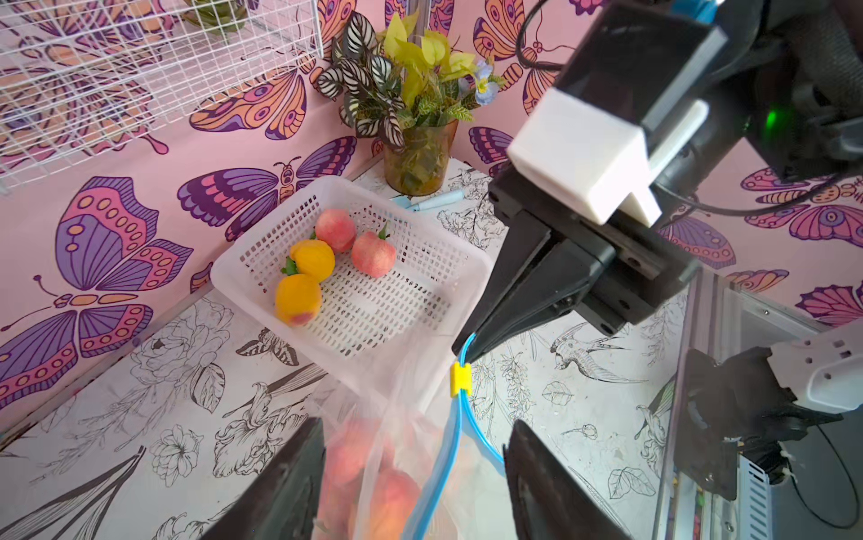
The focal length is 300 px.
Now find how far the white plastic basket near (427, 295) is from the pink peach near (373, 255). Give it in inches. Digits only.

4.7

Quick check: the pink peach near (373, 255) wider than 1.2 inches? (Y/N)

Y.

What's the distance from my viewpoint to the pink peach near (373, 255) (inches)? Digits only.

19.6

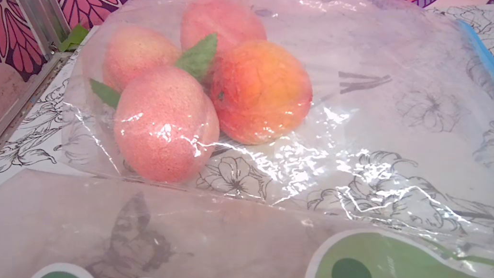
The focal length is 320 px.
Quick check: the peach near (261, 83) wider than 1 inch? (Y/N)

Y.

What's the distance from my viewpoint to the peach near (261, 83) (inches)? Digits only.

8.2

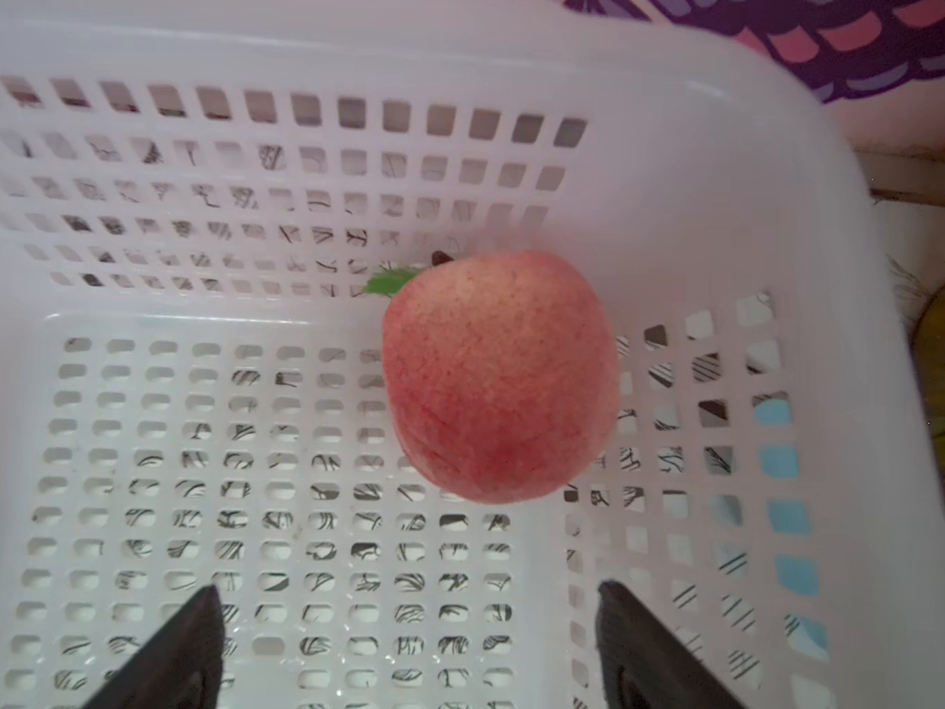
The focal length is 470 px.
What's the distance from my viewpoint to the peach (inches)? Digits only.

4.4

